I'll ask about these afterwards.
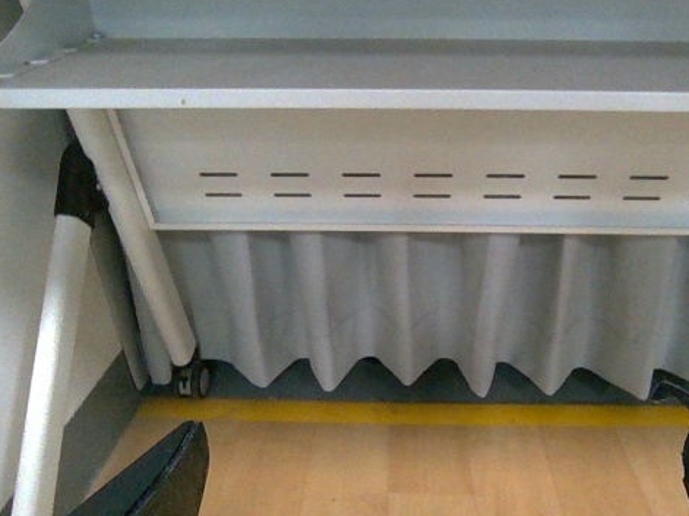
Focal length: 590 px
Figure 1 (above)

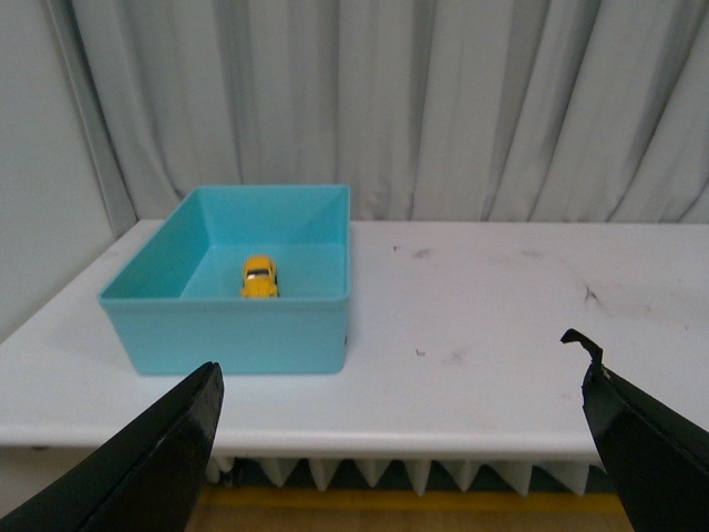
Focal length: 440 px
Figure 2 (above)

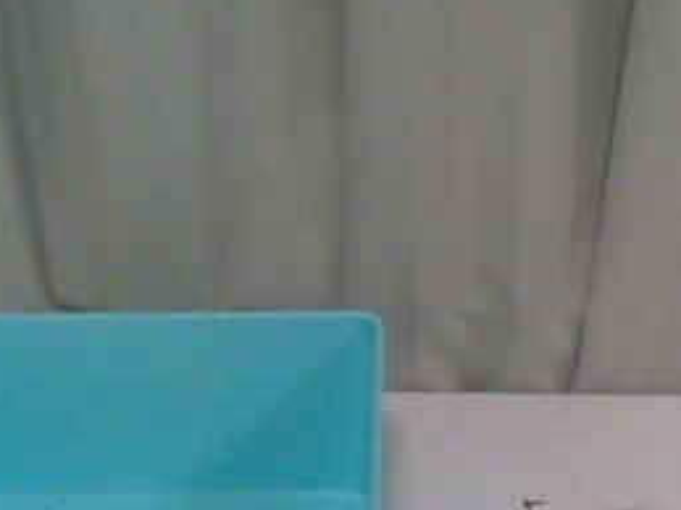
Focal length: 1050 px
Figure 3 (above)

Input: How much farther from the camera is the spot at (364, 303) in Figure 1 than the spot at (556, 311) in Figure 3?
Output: 34.6 centimeters
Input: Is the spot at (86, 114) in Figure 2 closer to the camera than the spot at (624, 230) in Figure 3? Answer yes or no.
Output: No
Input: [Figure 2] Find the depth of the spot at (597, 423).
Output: 9.4 centimeters
